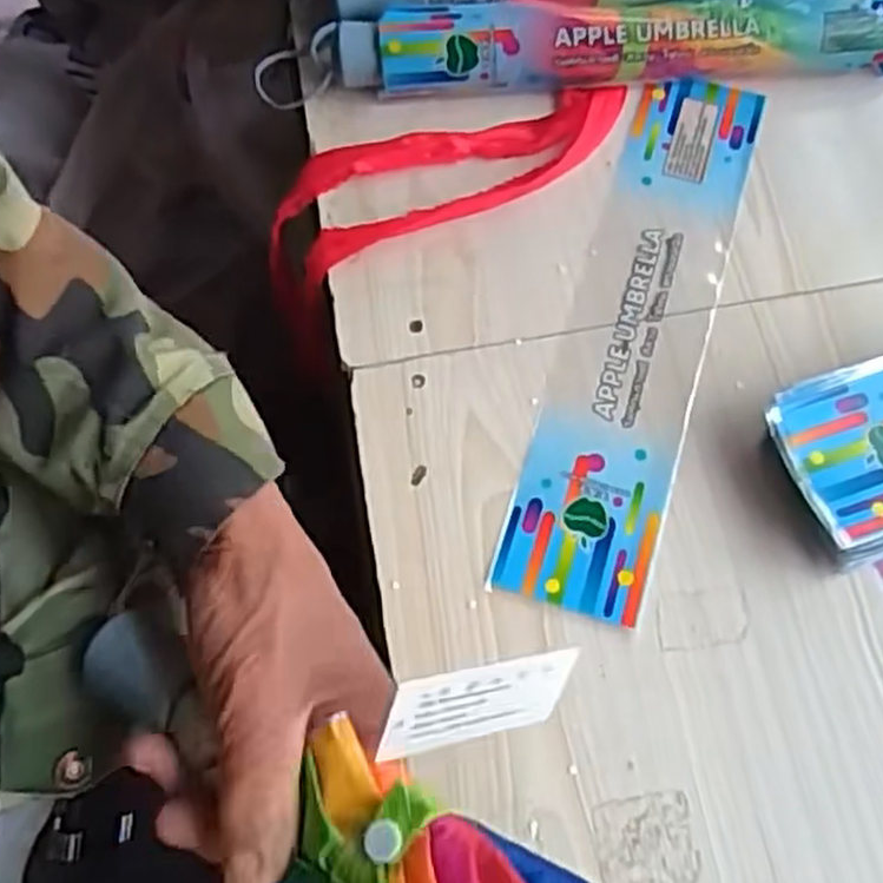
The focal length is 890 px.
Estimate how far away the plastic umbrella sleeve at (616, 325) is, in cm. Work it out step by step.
Opposite edges: (698, 79), (560, 608)
Actual span ≈ 30.7 cm
Span in pixels = √((698 - 560)² + (608 - 79)²) = 547 px
Depth = focal length · actual span / span in pixels = 890 · 30.7 / 547 = 50.0 cm
